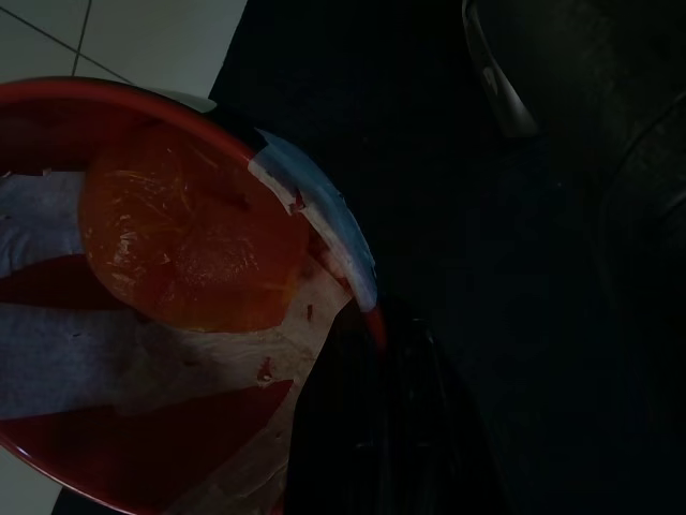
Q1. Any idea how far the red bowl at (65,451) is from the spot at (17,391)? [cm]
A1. 2.3 centimeters

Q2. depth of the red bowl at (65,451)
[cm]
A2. 13.0 centimeters

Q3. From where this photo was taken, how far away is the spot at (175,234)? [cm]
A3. 12.3 centimeters

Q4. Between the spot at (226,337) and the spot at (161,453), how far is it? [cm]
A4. 4.3 centimeters

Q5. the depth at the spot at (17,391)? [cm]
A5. 12.8 centimeters

